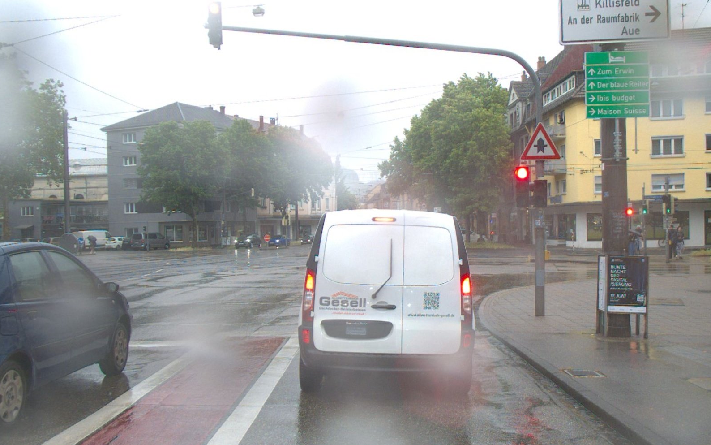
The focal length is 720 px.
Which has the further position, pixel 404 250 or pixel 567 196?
pixel 567 196

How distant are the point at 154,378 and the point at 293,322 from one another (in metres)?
1.97

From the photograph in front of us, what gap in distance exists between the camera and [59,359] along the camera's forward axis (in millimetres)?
5898

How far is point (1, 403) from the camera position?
5.61 meters

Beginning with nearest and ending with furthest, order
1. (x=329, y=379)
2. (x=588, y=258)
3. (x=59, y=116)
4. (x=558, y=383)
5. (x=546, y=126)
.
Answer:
(x=329, y=379) → (x=558, y=383) → (x=588, y=258) → (x=546, y=126) → (x=59, y=116)

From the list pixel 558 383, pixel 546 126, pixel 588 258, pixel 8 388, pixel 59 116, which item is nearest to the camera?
pixel 8 388

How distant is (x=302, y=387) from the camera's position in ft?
22.1

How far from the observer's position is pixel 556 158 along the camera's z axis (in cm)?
1462

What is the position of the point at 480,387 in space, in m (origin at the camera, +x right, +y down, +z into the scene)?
(1.16, 1.47, 6.66)

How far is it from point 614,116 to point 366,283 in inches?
248

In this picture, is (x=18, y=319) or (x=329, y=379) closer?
(x=18, y=319)

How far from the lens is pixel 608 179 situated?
11571mm

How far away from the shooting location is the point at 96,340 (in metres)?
7.49

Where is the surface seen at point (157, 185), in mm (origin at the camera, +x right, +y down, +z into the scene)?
(-20902, -3710, 77681)

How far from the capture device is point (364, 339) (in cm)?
676

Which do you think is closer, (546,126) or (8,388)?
(8,388)

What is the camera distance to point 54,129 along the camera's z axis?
7579 cm

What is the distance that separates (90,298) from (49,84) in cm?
7775

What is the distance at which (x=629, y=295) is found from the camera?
11.3 m

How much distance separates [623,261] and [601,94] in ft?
8.40

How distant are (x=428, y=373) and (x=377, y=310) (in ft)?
2.45

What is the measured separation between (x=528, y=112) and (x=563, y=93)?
628 millimetres

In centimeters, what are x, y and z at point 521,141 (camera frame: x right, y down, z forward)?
(341, -158, 1472)
